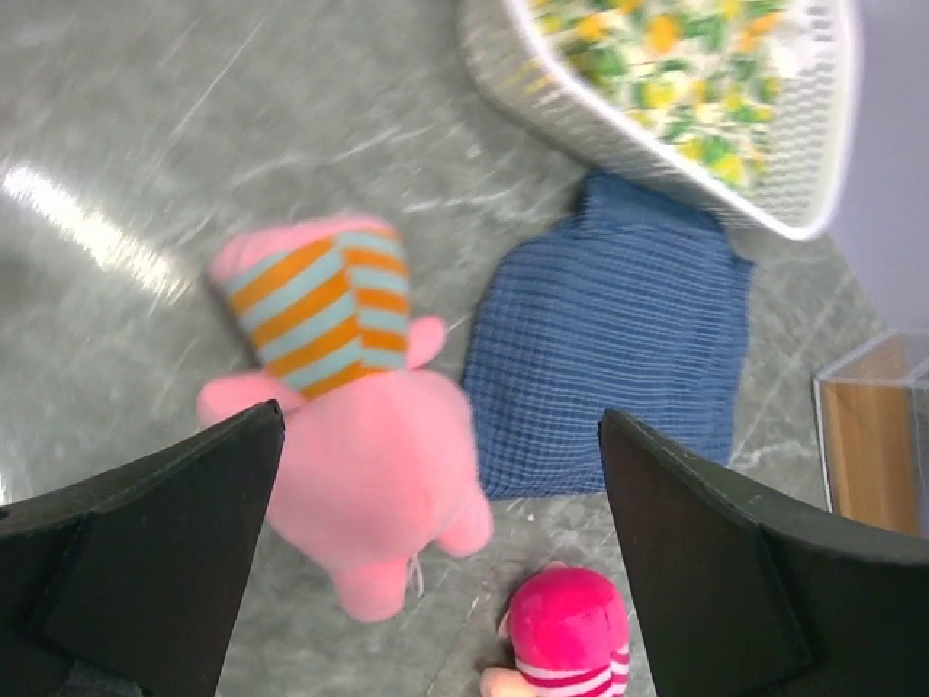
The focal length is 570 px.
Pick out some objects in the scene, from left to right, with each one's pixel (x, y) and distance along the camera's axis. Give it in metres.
pink plush toy: [378, 465]; 0.253 m
white plastic basket: [502, 48]; 0.322 m
pink plush toy: [568, 628]; 0.349 m
dark blue cloth: [636, 302]; 0.383 m
yellow floral fabric: [700, 76]; 0.386 m

